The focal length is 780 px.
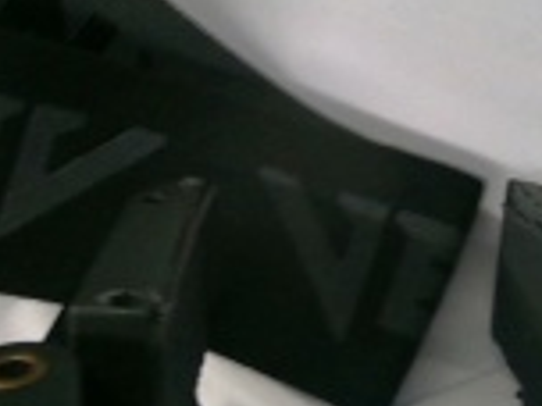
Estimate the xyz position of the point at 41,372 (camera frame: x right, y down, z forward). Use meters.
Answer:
(-0.020, 0.015, 0.068)

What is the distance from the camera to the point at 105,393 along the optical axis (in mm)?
72

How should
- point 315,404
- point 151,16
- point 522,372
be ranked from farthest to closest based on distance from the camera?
1. point 151,16
2. point 315,404
3. point 522,372

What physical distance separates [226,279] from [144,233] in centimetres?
3.2

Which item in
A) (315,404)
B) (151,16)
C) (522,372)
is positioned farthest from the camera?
(151,16)

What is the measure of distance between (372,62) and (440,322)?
0.050 metres

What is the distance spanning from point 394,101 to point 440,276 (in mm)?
37

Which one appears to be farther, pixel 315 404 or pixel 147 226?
pixel 315 404

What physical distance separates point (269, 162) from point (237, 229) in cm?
1.4

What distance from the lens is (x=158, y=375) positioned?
0.071 metres

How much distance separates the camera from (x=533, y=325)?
8.5 centimetres

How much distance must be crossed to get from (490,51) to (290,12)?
38 mm

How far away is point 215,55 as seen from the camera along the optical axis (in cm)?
14.5

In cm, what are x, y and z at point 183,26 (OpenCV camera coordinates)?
(-1.6, -3.4, 14.6)

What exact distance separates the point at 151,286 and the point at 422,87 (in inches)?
2.79

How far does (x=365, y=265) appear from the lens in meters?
0.123

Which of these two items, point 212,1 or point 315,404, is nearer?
point 315,404

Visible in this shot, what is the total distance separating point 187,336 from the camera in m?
0.082

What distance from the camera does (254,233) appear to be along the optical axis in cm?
12.5

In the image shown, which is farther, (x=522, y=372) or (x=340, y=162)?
(x=340, y=162)

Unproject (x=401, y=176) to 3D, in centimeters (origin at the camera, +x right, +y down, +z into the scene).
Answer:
(2.0, -0.4, 12.2)

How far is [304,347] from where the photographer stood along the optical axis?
4.67 inches

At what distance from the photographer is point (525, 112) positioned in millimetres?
121
